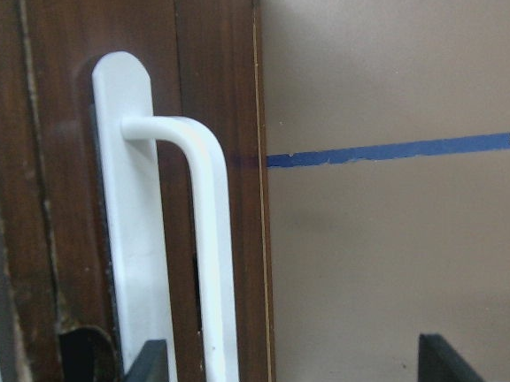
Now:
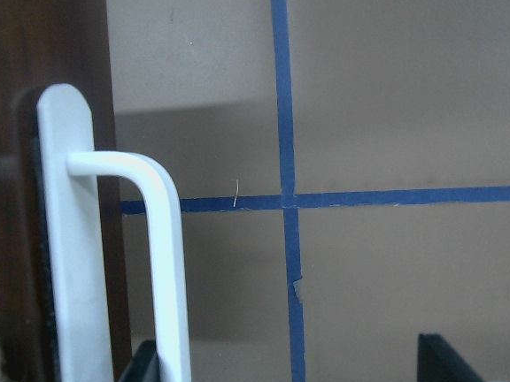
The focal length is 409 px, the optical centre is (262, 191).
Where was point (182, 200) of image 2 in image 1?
[444, 141]
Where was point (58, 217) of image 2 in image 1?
moved
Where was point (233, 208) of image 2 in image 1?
[509, 145]
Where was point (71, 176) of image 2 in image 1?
moved
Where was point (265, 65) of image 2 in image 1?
out of view
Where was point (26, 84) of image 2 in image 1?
moved
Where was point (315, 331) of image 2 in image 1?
out of view
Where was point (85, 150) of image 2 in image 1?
moved
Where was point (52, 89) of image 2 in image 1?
moved
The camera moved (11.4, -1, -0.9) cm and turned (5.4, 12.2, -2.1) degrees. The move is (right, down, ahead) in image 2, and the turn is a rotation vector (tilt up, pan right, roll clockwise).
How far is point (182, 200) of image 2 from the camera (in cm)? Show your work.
Same point in image 1: (444, 141)
Lens distortion: small
Without the rotation = (444, 141) rotated by (-5.4, -12.2, 2.1) degrees = (347, 187)
Shift in x = 347 - 182 = 165 px
Pixels from centre = 347 - 262 = 85 px
Depth = (focal length * move right - pixels from centre * move ahead) / shift = (409 * 11.4 - 85 * (-0.9)) / 165 = (4662.6 - (-76.5)) / 165 = 4739.1 / 165 = 28.7 cm
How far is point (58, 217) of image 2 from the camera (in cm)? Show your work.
Same point in image 1: it moved, so can't triangulate
Depth by eye ≈ 12.8 cm
